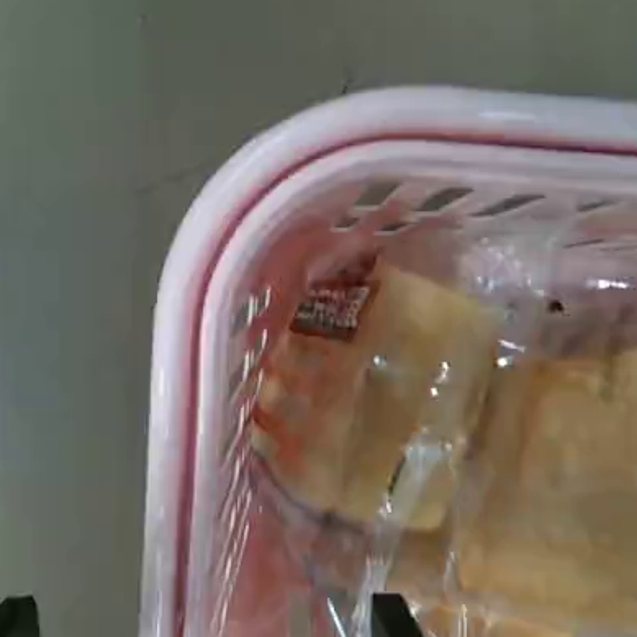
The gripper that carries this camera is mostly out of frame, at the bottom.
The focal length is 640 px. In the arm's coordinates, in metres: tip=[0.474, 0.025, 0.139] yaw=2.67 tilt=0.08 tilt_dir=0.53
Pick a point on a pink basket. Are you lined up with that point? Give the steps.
Pink basket: at (367, 167)
Going straight down, the gripper lands at: (209, 606)
Gap right in the picture ≈ 0.033 m
Gap up in the picture ≈ 0.100 m
Picture right, in the arm's axes = (cos(yaw), sin(yaw)) = (cos(2.67), sin(2.67)) = (-0.891, 0.454)
Picture up, in the arm's axes = (-sin(yaw), cos(yaw)) = (-0.454, -0.891)
Move = gap right × picture right + gap up × picture up = 0.033 × (-0.891, 0.454) + 0.100 × (-0.454, -0.891) = (-0.075, -0.074) m
Target = tip + move = (0.474, 0.025) + (-0.075, -0.074) = (0.399, -0.049) m
Distance to move = √((-0.075)² + (-0.074)²) = 0.105 m
Lined up (within 0.02 m)? 0.105 ≥ 0.02, so no
